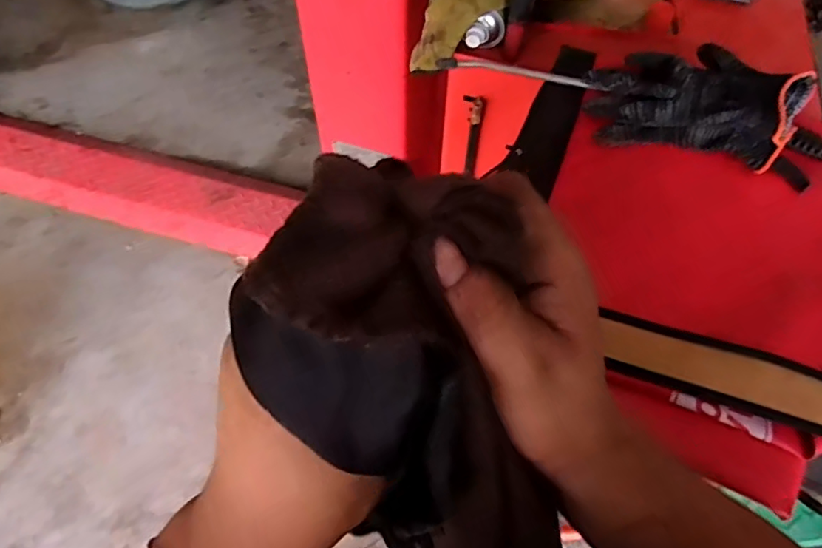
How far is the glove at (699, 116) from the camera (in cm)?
55.5
